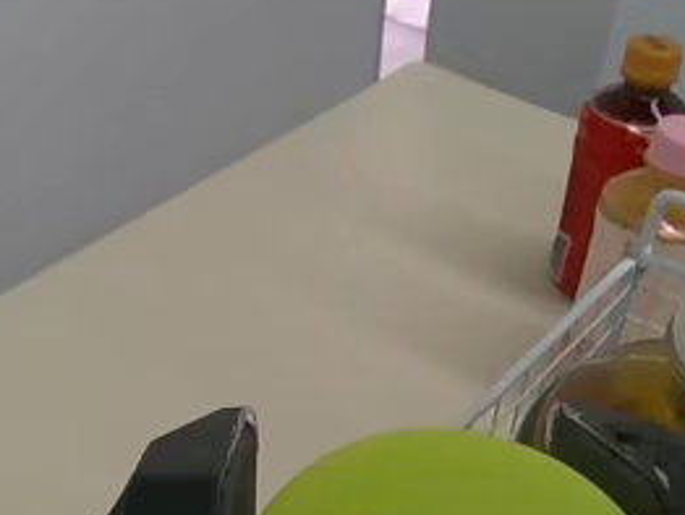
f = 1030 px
farther one between pixel column 445, row 492 and pixel column 424, row 257 = pixel column 424, row 257
camera distance pixel column 401, row 401 minus pixel column 451, row 474 (mm) = 452
pixel column 411, row 445 camera distance (mm) = 81
